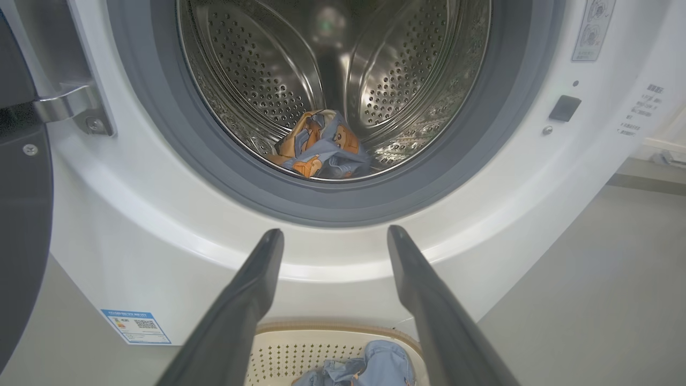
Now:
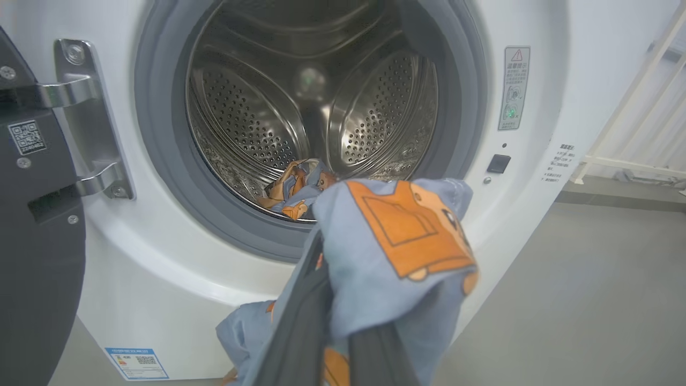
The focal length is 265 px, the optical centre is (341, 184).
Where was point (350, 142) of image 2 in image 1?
[371, 100]
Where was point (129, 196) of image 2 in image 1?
[109, 131]
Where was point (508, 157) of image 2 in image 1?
[577, 100]
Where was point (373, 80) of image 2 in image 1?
[401, 24]
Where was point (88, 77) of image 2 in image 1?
out of view
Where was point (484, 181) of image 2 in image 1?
[543, 131]
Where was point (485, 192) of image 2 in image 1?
[541, 146]
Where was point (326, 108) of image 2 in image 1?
[345, 57]
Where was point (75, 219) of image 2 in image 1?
[33, 149]
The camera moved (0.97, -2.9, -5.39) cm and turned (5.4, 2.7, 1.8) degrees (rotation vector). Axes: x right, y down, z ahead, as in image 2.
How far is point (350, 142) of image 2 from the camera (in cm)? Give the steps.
Same point in image 1: (371, 100)
Lens distortion: small
With the camera's turn undone = (371, 100) rotated by (-5.4, -2.7, -1.8) degrees = (356, 126)
Disparity in y = 126 − 142 = -16 px
Pixels from centre = 126 − 184 = -58 px
Depth = (focal length × move down − pixels from centre × move ahead) ÷ disparity = (265 × (-2.9) − (-58) × (-5.39)) ÷ (-16) = (-768.5 − 312.62) ÷ (-16) = -1081.12 ÷ (-16) = 67.6 cm
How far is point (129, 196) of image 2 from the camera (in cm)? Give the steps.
Same point in image 1: (109, 131)
Lens distortion: too large to triangulate
Depth ≈ 25.7 cm
